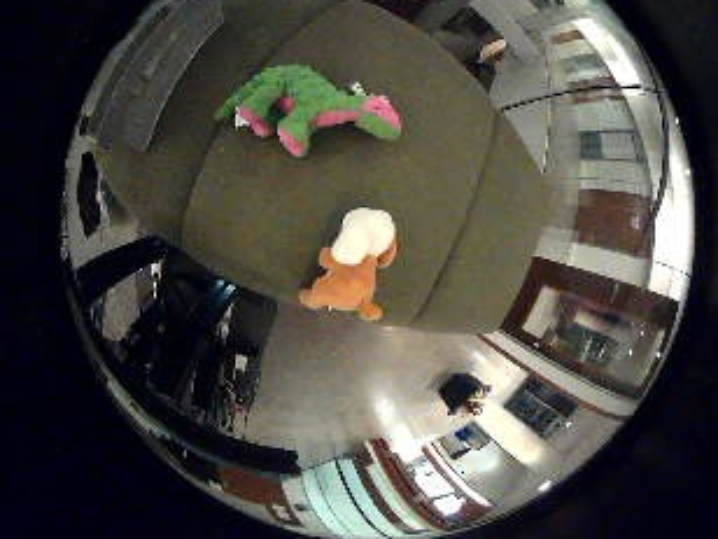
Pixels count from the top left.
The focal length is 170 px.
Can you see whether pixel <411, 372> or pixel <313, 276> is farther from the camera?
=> Pixel <411, 372>, it's more distant.
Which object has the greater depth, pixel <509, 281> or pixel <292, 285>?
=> That's pixel <509, 281>.
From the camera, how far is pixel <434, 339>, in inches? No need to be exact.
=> Around 49 in.
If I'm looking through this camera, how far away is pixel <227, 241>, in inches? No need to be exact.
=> It's about 11 in away.
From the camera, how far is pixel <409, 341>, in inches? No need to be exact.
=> It's about 46 in away.
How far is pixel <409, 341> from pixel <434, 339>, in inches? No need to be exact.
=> Roughly 9 in in a straight line.
